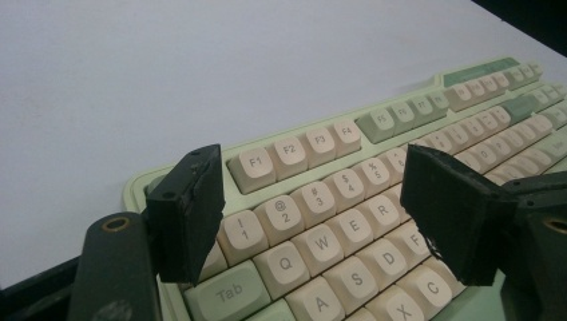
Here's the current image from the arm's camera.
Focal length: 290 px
| viewer distance to point x=46, y=92 | 7.2 inches |
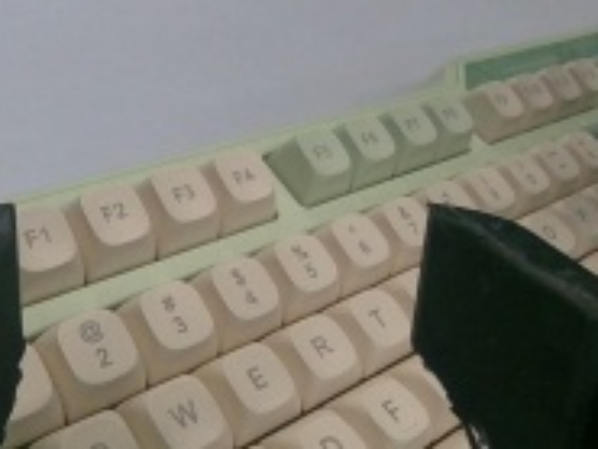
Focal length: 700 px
| viewer distance to point x=302, y=108 | 10.9 inches |
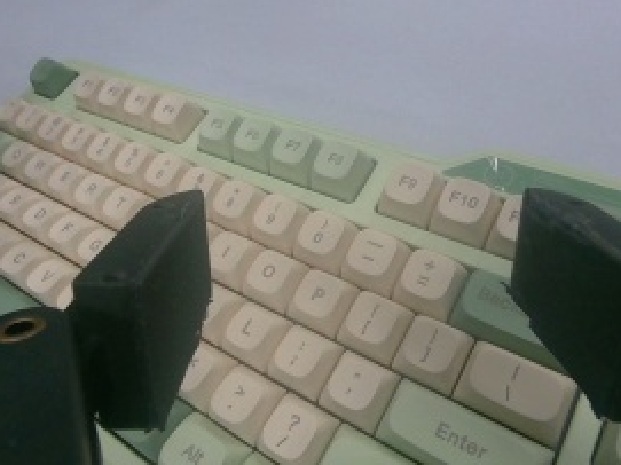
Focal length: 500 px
| viewer distance to point x=246, y=259 | 6.6 inches |
